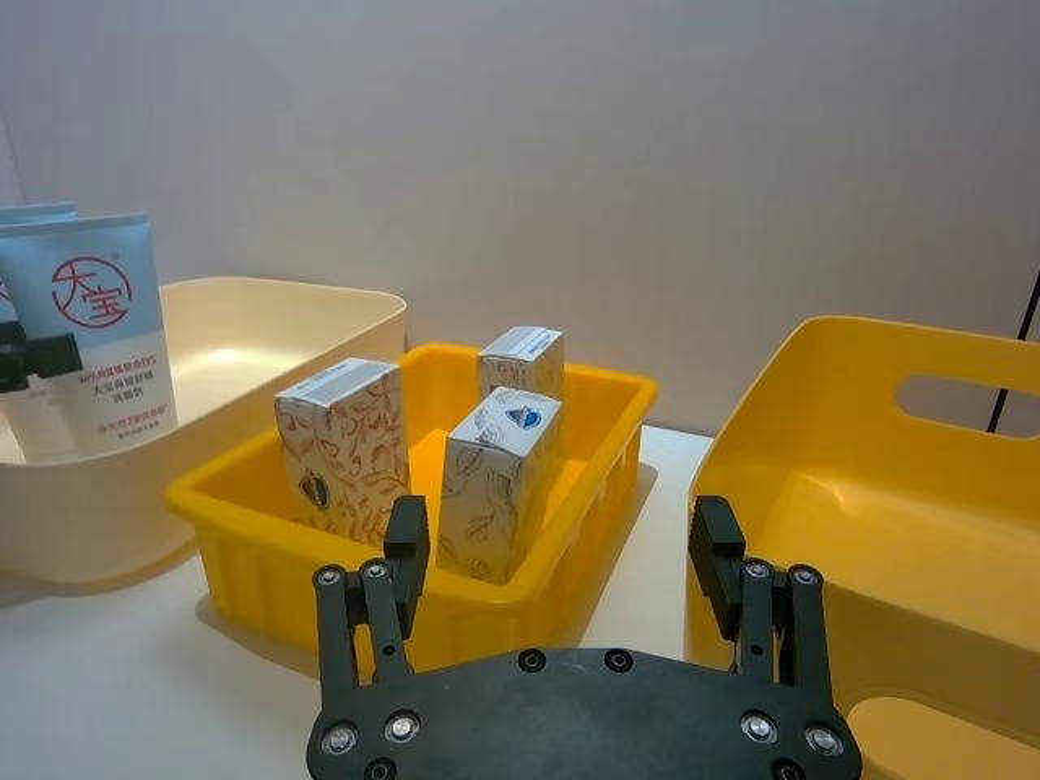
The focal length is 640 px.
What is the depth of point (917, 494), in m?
0.41
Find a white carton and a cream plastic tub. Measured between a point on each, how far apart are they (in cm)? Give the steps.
White carton: at (342, 418), depth ≈ 30.7 cm
Cream plastic tub: at (82, 520), depth ≈ 30.7 cm
Offset in the image plane ≈ 13.7 cm
Depth offset = 30.7 - 30.7 = 0.0 cm
Distance = sqrt(offset in the image plane^2 + depth offset^2) = sqrt(13.7^2 + 0.0^2) = 13.7 cm
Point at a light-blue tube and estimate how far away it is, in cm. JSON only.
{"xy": [82, 280], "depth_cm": 33.2}
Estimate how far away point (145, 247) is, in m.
0.36
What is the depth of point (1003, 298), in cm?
40.5
